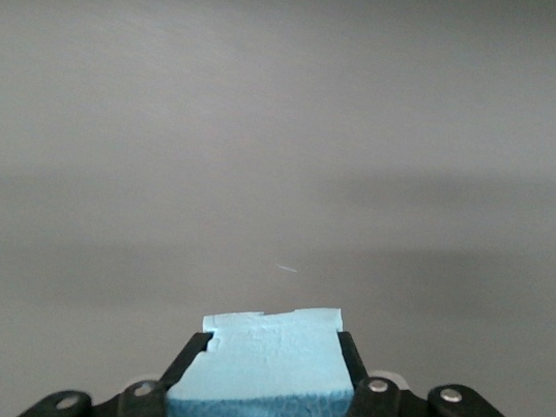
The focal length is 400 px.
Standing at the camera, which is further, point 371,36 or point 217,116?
point 217,116

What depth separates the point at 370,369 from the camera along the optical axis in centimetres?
43.1

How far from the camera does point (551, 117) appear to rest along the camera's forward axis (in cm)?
35.1

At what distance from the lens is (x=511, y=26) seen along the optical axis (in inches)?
13.28

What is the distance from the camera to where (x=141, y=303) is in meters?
0.439

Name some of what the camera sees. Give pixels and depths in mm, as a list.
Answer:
- light blue block (264,379): 119 mm

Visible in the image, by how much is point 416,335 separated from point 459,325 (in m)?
0.045

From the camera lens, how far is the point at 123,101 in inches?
15.32

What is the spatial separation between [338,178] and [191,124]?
149mm

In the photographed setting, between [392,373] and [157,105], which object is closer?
[157,105]

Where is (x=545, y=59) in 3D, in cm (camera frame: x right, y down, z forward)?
(23.4, -13.1, 34.0)

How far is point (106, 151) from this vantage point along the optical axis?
403 millimetres

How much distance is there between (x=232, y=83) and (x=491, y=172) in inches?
10.08

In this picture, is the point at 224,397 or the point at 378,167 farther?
the point at 378,167

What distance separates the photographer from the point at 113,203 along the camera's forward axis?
0.415 m

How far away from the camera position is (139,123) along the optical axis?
393 millimetres

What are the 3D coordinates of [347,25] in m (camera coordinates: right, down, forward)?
(0.061, -0.161, 0.352)

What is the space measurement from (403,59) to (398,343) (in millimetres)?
285
